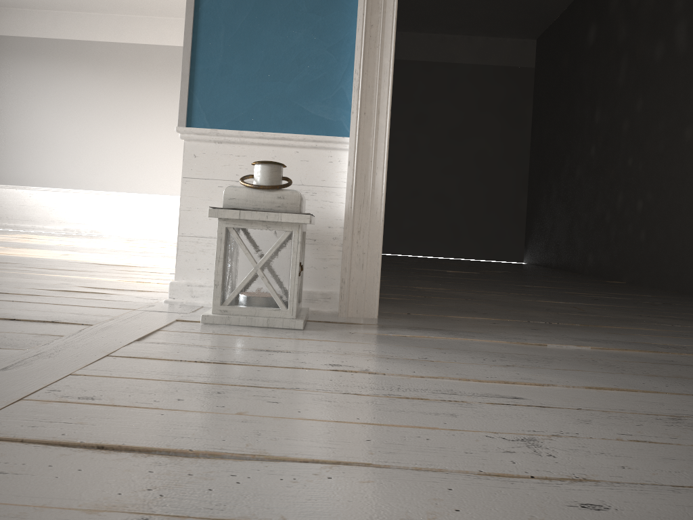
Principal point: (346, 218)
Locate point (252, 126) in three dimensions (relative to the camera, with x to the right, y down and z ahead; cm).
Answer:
(-32, -31, 203)

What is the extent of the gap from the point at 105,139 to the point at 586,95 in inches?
238

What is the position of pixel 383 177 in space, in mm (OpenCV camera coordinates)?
(123, -140, 1997)

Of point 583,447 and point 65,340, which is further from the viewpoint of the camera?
point 65,340

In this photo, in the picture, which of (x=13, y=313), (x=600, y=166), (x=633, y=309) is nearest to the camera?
(x=13, y=313)

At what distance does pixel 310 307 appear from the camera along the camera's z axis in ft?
6.56

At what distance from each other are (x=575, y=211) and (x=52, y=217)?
6602 mm

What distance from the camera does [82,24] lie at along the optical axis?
811 centimetres

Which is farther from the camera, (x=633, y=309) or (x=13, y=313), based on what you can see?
(x=633, y=309)

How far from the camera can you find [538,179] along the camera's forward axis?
754 cm

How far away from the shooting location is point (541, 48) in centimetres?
776

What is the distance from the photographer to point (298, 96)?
2.03 meters

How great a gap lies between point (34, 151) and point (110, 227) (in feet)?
4.81

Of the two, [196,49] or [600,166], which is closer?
[196,49]

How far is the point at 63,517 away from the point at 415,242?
7543 mm

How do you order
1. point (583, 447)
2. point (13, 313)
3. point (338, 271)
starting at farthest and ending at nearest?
point (338, 271) > point (13, 313) > point (583, 447)

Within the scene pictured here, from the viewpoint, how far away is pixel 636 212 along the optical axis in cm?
487

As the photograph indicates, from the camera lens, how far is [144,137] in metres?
8.08

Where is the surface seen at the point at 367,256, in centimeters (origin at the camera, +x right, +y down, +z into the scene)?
(7, 13, 199)

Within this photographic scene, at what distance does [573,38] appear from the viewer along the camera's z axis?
6600 mm

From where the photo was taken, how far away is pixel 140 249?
5253 millimetres

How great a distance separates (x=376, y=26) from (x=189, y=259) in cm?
100

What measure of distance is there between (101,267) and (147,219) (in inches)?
196
